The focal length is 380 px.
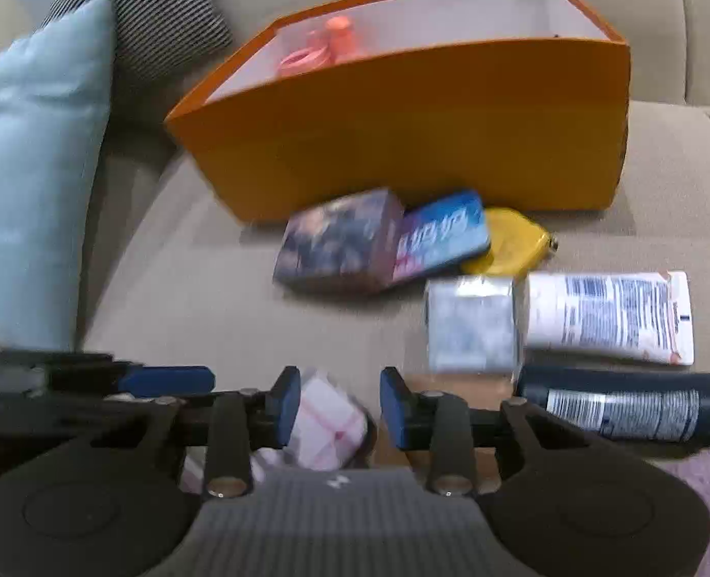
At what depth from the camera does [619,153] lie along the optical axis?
0.557 ft

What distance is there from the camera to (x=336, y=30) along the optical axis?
31.4 centimetres

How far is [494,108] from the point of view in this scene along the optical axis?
17.4 cm

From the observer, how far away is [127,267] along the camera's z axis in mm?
363

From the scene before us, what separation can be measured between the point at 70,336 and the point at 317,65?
396mm

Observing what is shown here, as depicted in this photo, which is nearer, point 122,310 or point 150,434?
point 150,434

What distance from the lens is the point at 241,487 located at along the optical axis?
2.25 inches

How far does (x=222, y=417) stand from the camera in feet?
0.27

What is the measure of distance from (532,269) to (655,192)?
12.7cm

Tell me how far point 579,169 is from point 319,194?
6.81 inches

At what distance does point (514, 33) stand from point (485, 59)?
0.728 feet

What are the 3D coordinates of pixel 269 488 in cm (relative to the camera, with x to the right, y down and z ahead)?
(-1.4, 3.4, 5.8)

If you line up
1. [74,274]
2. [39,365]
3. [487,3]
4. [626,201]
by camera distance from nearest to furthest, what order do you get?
[39,365], [626,201], [487,3], [74,274]

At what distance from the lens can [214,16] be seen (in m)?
0.34

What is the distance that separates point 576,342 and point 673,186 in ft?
0.56

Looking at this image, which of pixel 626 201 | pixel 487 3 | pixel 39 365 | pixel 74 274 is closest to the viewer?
pixel 39 365

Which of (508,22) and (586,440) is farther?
(508,22)

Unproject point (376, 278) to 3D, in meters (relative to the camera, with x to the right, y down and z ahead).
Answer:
(0.012, -0.006, 0.220)

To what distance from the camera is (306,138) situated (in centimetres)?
22.4

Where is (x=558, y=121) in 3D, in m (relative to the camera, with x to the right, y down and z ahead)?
(0.106, -0.087, 0.168)

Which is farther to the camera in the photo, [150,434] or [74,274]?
[74,274]

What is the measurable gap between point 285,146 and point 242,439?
0.664 feet

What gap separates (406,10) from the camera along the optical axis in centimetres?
30.4
